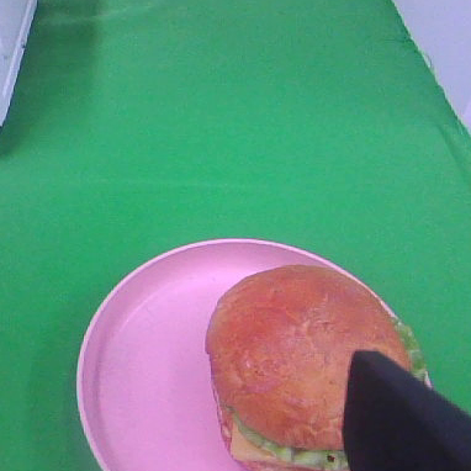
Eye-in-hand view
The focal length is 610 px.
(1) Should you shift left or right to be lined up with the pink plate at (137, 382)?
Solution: Left
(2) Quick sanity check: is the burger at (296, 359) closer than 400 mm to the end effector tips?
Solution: Yep
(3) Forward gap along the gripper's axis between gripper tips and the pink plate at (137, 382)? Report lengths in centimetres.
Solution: About 22.1 cm
